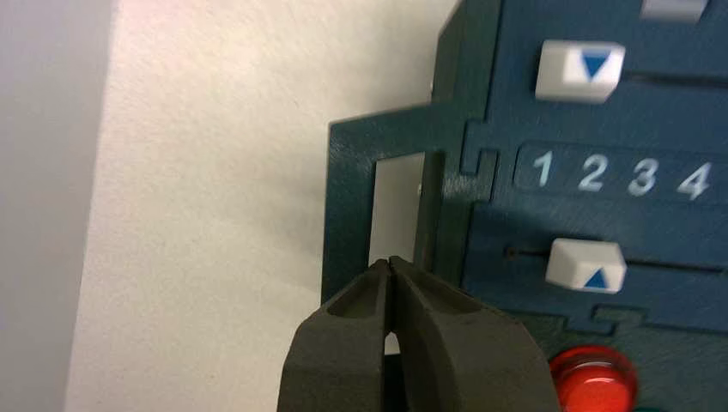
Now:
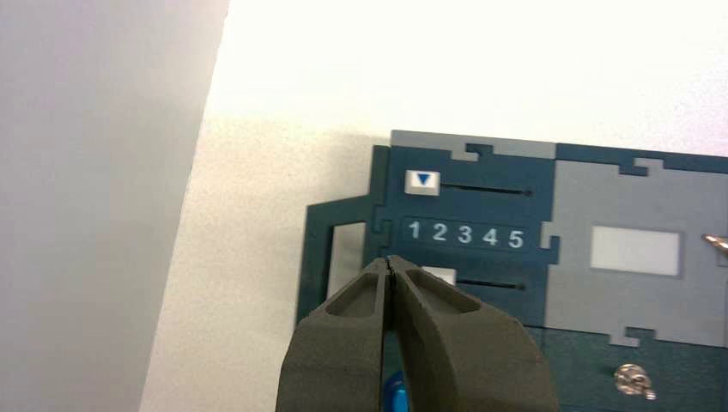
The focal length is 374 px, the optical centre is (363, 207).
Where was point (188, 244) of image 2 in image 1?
[147, 101]
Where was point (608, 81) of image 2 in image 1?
out of view
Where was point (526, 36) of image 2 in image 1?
out of view
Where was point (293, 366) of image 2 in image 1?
on the gripper
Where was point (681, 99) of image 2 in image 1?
out of view
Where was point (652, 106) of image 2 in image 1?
out of view
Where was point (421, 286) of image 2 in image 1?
on the gripper
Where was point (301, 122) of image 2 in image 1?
out of view
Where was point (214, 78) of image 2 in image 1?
out of view
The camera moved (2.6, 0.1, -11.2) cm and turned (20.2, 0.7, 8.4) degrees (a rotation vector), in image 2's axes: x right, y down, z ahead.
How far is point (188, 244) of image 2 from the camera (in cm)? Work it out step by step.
Same point in image 1: (147, 101)
Lens distortion: small
Without the rotation = (147, 101) rotated by (-20.2, -0.7, -8.4) degrees = (142, 267)
Shift in x = 142 − 188 = -46 px
Pixels from centre = 142 − 363 = -221 px
Depth = (focal length × move right − pixels from centre × move ahead) / shift = (374 × 2.6 − (-221) × (-11.2)) / (-46) = (972.4 − 2475.2) / (-46) = -1502.8 / (-46) = 32.7 cm
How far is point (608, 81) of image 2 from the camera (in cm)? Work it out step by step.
Same point in image 1: out of view, so can't triangulate
Depth by eye ≈ 31.3 cm
